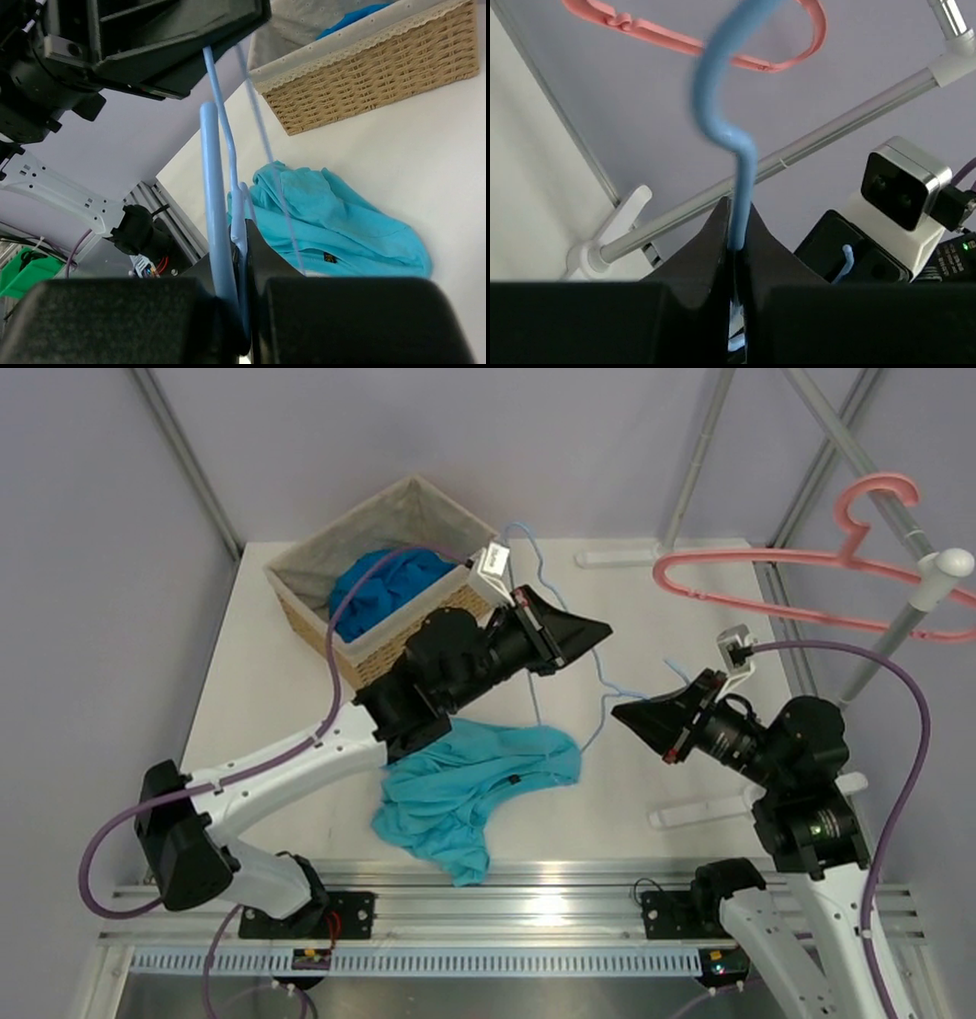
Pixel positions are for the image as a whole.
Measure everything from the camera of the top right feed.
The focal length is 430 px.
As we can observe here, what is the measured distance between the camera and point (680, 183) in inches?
28.80

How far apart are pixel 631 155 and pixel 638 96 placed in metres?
0.106

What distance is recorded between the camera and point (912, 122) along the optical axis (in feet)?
1.918

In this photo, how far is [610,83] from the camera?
69.8 centimetres

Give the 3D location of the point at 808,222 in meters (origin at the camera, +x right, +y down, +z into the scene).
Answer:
(0.121, 0.065, 0.690)

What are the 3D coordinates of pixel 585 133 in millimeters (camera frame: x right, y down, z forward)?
(-248, -82, 716)

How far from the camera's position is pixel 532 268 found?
0.517m

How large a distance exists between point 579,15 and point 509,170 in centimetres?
35.5

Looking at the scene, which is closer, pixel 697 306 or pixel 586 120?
pixel 697 306

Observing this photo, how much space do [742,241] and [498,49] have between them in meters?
0.633

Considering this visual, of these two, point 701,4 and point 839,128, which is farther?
point 701,4

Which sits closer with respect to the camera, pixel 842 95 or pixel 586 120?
pixel 842 95

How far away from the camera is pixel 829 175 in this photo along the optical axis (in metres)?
0.652

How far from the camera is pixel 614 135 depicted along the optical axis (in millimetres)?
731

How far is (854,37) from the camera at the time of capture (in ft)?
1.864

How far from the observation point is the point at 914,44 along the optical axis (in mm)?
550

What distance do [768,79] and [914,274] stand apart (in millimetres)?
433
